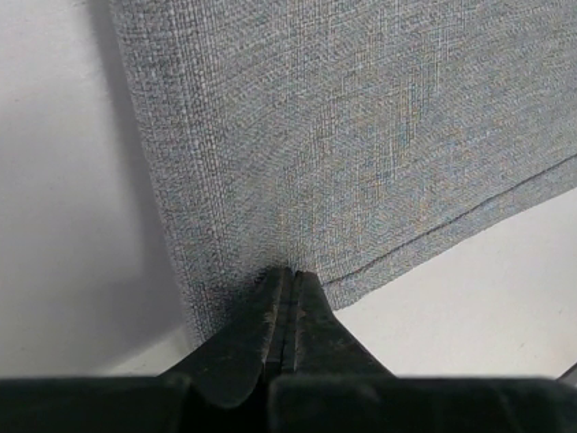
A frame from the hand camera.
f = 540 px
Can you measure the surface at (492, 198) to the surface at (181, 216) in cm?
11.9
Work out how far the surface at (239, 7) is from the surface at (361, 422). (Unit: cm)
9.3
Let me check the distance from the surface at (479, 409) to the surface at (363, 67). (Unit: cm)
11.0
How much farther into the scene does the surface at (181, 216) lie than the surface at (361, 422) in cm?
9.0
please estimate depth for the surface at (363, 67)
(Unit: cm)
13.1
